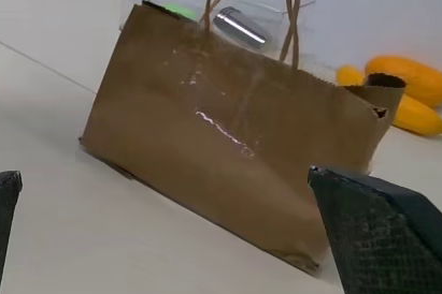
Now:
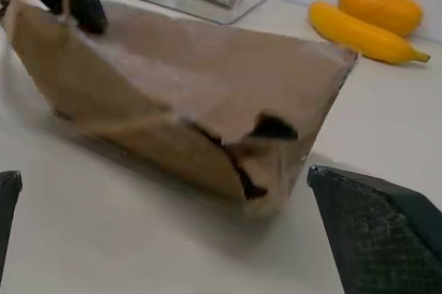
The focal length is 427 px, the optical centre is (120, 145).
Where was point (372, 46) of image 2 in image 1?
[402, 116]
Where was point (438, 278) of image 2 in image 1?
on the gripper
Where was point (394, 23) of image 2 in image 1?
[424, 94]
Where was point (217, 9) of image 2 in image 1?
hidden
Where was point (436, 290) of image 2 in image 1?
on the gripper
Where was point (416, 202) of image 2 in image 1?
on the gripper
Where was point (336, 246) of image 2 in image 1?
on the gripper
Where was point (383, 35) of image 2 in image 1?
[414, 106]
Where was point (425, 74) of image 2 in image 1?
out of view
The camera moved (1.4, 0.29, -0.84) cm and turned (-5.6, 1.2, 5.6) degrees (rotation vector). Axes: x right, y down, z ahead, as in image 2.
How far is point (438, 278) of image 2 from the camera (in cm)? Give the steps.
Match in image 1: it moves with the camera, so can't triangulate
Estimated depth ~ 6.1 cm
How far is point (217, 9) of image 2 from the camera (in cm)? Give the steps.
Match in image 1: hidden, so can't triangulate
Estimated depth ~ 61.2 cm
